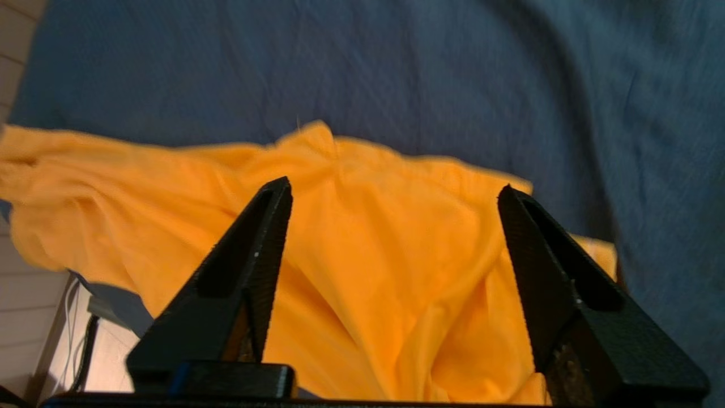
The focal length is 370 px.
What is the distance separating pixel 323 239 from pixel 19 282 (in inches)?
59.82

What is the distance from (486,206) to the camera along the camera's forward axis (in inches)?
7.80

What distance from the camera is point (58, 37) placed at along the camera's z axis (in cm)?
44.3

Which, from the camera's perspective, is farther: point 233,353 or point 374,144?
point 374,144

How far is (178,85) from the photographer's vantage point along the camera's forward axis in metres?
0.335

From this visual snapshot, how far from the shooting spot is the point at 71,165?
35.7 cm

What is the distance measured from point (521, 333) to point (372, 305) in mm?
76

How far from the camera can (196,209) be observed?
289 mm

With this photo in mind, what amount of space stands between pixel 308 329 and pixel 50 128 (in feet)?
1.382

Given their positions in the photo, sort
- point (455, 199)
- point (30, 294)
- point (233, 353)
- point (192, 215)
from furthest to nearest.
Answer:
point (30, 294) → point (192, 215) → point (455, 199) → point (233, 353)

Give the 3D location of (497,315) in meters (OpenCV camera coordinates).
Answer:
(0.066, 0.056, 0.180)

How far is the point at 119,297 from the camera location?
14.89 inches

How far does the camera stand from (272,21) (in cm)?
30.1

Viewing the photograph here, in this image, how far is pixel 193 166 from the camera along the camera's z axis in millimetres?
300

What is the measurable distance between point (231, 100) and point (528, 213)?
0.268 meters

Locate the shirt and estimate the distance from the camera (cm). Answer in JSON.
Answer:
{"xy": [362, 267], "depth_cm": 20.9}

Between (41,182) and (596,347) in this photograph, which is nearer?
(596,347)

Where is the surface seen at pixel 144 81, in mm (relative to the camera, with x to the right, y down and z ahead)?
(-218, -121, 359)
